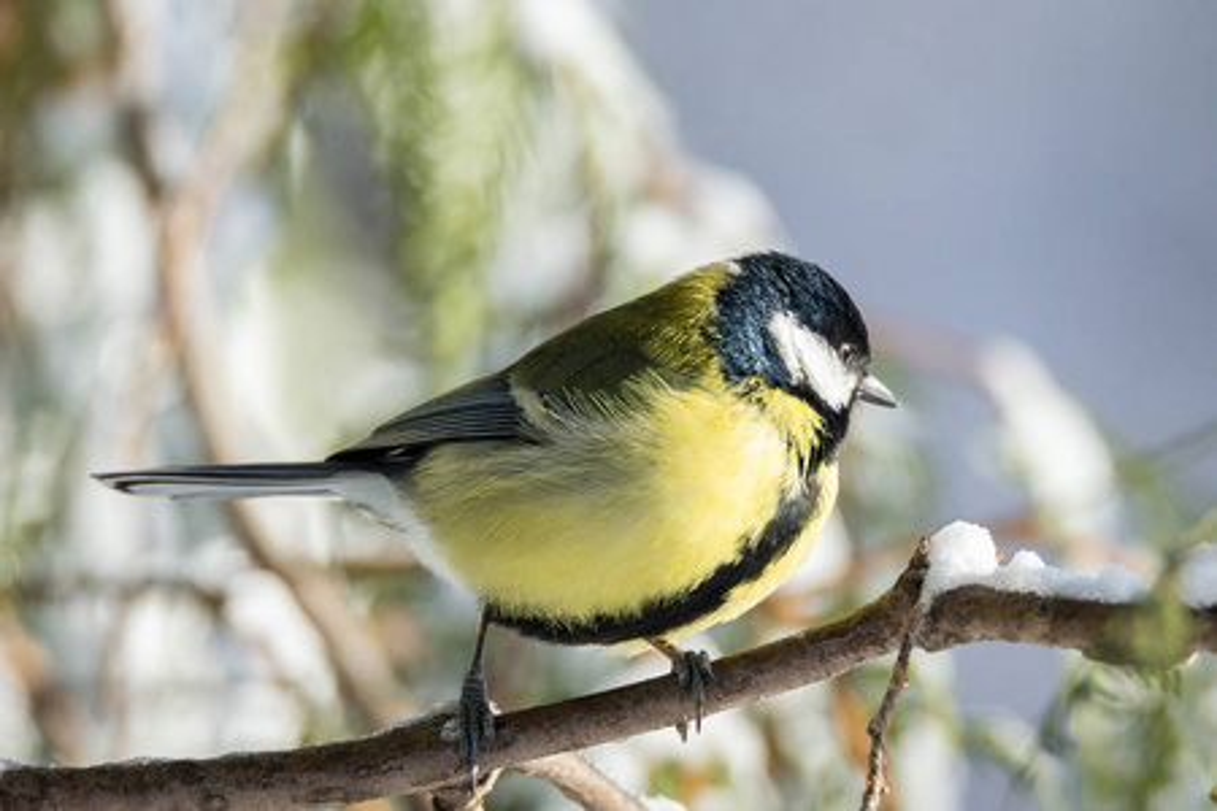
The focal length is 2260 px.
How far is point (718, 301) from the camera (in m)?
0.381
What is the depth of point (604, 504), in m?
0.340
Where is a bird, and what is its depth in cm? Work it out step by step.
Position in the image: (615, 469)
Endpoints: (101, 479), (885, 387)
Size in the image = √((885 − 101)² + (479 − 387)²) = 789 px
Actual size ≈ 12.4 cm
Distance from the camera = focal length × actual size / size in the image = 2260 × 12.4 / 789 = 35.5 cm
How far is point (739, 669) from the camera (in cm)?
30.6
